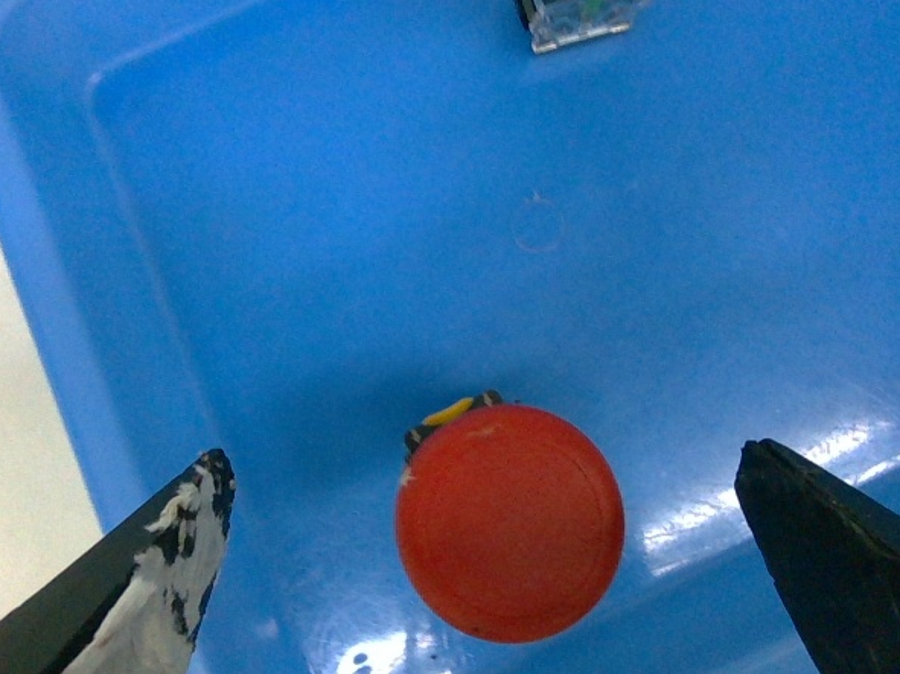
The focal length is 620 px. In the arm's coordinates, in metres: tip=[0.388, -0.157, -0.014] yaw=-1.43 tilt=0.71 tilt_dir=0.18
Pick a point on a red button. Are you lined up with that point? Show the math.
Red button: at (510, 524)
Spot straight below the gripper: (489, 465)
Gap right in the image ≈ 0.003 m
Gap up in the image ≈ -0.009 m
Image right, in the arm's axes = (cos(yaw), sin(yaw)) = (cos(-1.43), sin(-1.43)) = (0.140, -0.990)
Image up, in the arm's axes = (-sin(yaw), cos(yaw)) = (0.990, 0.140)
Move = gap right × image right + gap up × image up = 0.003 × (0.140, -0.990) + (-0.009) × (0.990, 0.140) = (-0.008, -0.004) m
Target = tip + move = (0.388, -0.157) + (-0.008, -0.004) = (0.380, -0.161) m
Length of the move = √((-0.008)² + (-0.004)²) = 0.009 m
Lined up (within 0.02 m)? 0.009 < 0.02, so yes
